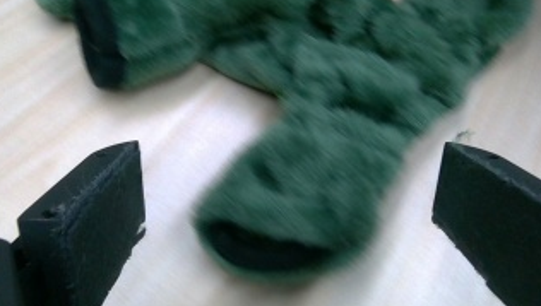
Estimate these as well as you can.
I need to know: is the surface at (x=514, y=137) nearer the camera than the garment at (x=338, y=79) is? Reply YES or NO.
NO

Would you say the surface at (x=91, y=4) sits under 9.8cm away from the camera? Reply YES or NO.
NO

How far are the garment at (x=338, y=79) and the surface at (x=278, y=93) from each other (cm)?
Roughly 3cm

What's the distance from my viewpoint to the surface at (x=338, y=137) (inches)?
Roughly 6in

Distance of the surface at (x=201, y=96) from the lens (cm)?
Roughly 19cm

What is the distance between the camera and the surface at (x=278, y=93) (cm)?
Roughly 18cm

